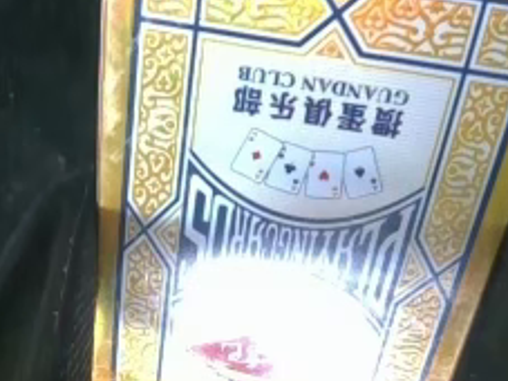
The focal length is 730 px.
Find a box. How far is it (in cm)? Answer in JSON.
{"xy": [339, 48], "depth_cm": 10.0}
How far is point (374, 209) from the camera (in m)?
0.112
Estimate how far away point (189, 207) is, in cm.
11.5
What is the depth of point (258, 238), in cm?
11.6
